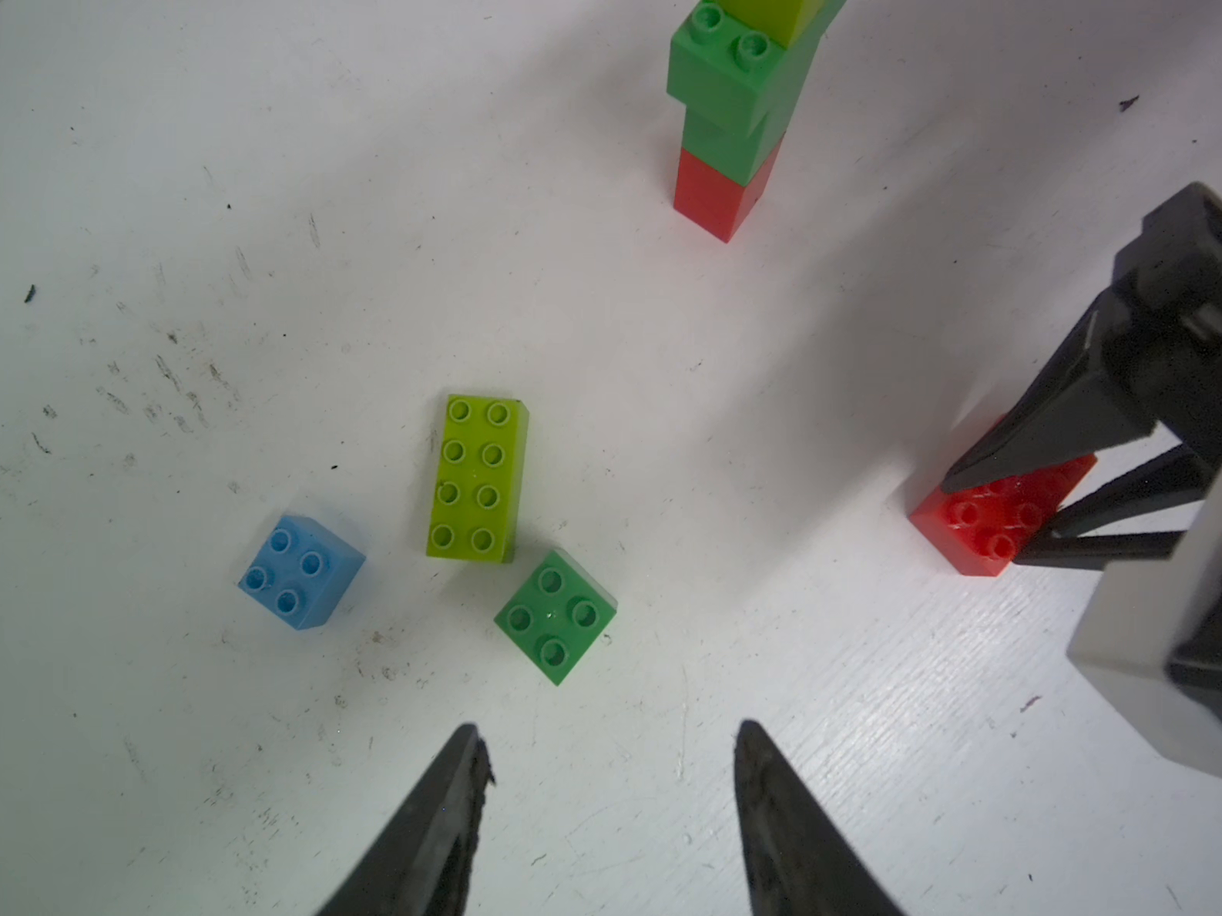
<question>In a left-right flipped copy of this picture, which side would the green square at 556,615 be on relative to the blue square at 300,572, left or right?</question>
<answer>left</answer>
<question>Sweeping your gaze from the left side of the picture, which of the blue square at 300,572 or the green square at 556,615 would you notice earlier?</question>
<answer>the blue square</answer>
